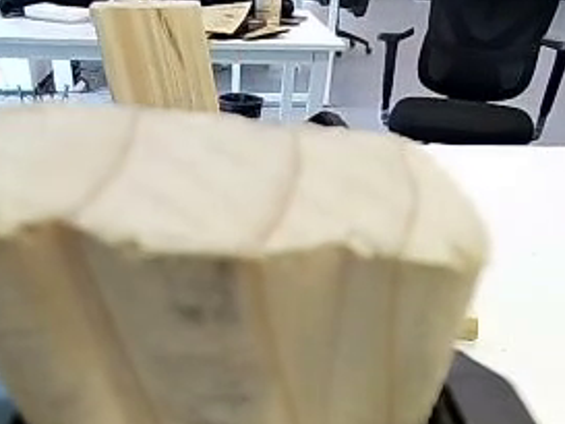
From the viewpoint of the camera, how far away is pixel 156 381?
2.37 inches

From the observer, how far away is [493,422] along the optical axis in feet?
0.218

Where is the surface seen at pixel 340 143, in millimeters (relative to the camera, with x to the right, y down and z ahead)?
(6, -7, 65)

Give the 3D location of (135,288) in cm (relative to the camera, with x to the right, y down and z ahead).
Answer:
(-1.3, 0.7, 5.5)

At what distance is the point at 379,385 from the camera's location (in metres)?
0.064

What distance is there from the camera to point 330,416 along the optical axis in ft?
0.211

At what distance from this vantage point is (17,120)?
6.2 cm

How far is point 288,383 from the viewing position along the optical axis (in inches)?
2.39

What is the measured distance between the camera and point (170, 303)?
5.6 cm

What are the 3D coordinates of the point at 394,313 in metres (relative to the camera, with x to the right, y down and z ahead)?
(0.011, 0.010, 0.059)

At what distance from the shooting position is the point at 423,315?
6.0cm

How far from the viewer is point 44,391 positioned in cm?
6.2
